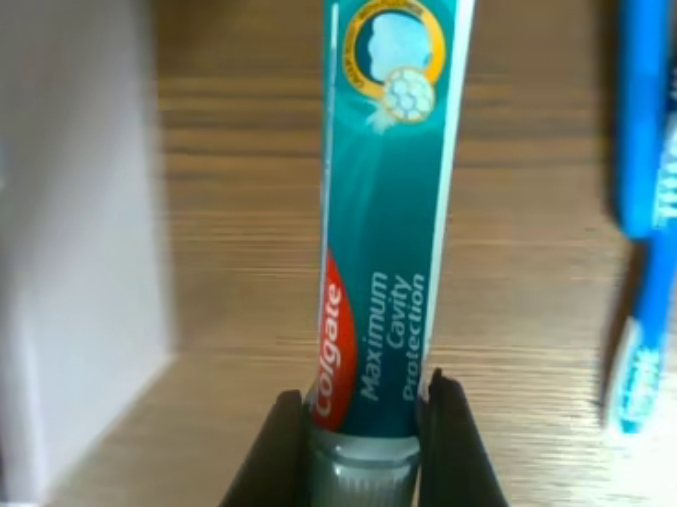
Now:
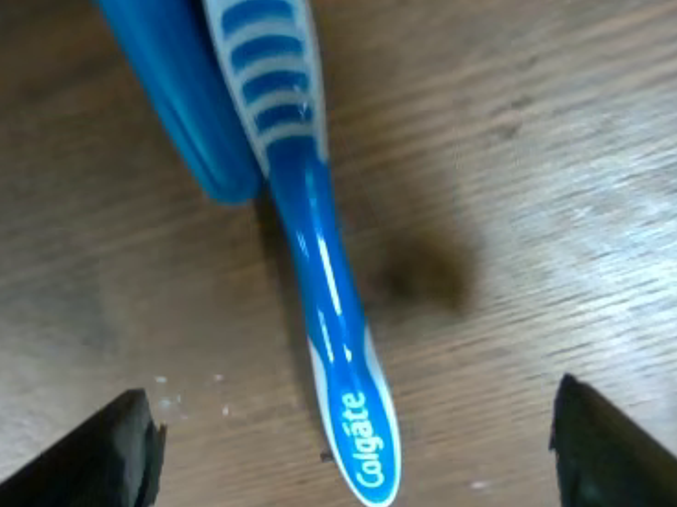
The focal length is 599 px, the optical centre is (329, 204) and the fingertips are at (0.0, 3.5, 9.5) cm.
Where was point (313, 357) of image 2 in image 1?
[632, 328]
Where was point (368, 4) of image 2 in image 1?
out of view
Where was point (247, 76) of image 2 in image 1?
[674, 186]
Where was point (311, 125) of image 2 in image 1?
out of view
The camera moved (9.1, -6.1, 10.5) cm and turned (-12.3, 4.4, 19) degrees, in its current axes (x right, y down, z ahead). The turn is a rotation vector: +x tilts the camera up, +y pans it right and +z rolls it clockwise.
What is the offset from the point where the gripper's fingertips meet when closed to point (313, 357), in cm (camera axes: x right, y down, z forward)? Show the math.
In image 1: (632, 328)
Lens distortion: small
Corrected for the turn = (632, 328) rotated by (12.3, -4.4, -19) degrees = (578, 105)
Disparity in x = 578 - 313 = 265 px
Pixels from centre = 578 - 329 = 249 px
Depth = (focal length * move right - pixels from centre * move ahead) / disparity = (599 * 9.1 - 249 * 10.5) / 265 = (5450.9 - 2614.5) / 265 = 2836.4 / 265 = 10.7 cm
Right of the camera = (x - centre x) * depth / focal length = (313 - 329) * 10.7 / 599 = -0.3 cm
Down from the camera = (y - centre y) * depth / focal length = (357 - 204) * 10.7 / 599 = 2.7 cm
Offset = (right, down, depth) - fingertips = (-0.3, 2.7, 10.7) - (0.0, 3.5, 9.5) = (-0.3, -0.8, 1.2) cm
Between the fingers? maybe
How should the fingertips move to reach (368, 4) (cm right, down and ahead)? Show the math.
In image 1: out of view, so can't triangulate
Estimated depth ≈ 8.9 cm
Right of the camera = (x - centre x) * depth / focal length = (368 - 329) * 8.9 / 599 = 0.6 cm
Down from the camera = (y - centre y) * depth / focal length = (4 - 204) * 8.9 / 599 = -3.0 cm
Offset = (right, down, depth) - fingertips = (0.6, -3.0, 8.9) - (0.0, 3.5, 9.5) = (0.6, -6.5, -0.6) cm
Between the fingers? no
